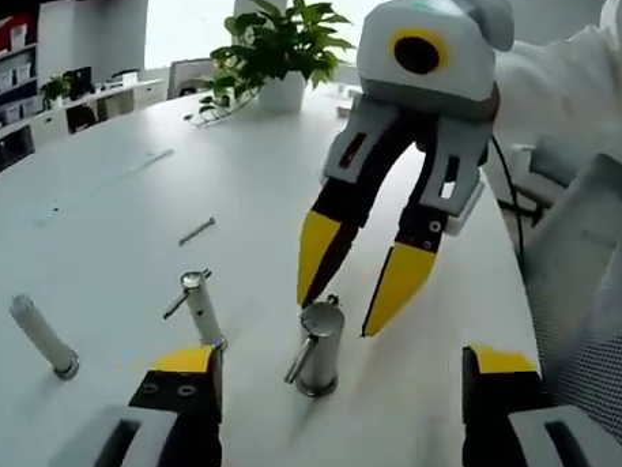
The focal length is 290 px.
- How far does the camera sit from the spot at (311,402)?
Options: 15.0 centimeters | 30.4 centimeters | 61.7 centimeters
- 15.0 centimeters
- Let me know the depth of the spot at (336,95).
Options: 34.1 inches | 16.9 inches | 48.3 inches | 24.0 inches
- 48.3 inches
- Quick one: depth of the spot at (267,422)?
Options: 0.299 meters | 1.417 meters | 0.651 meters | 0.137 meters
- 0.137 meters
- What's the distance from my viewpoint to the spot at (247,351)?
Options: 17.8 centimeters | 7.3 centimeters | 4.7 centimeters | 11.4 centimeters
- 17.8 centimeters
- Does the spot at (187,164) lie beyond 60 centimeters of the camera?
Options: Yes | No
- No
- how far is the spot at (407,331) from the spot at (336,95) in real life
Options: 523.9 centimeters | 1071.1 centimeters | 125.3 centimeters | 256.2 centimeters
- 125.3 centimeters
